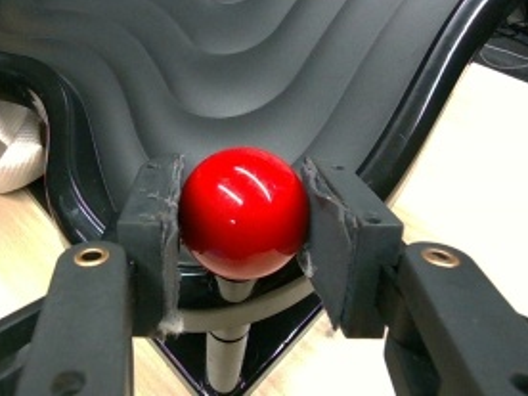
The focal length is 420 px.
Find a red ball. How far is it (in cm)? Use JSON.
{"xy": [242, 213], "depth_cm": 8.5}
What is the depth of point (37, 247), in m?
0.255
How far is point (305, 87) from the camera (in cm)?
14.9
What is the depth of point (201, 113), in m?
0.159
